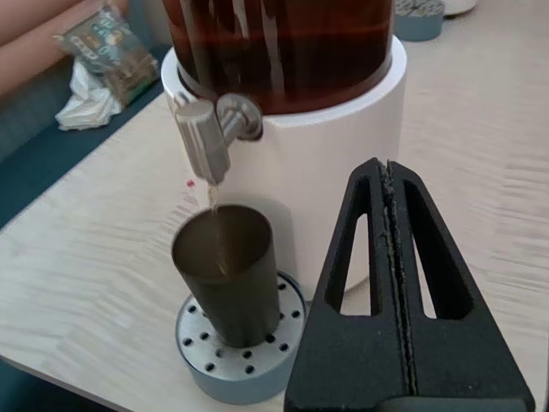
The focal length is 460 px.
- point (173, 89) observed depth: 14.7 in
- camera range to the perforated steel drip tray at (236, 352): 16.6 in
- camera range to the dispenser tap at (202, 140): 11.8 in
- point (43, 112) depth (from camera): 53.9 in
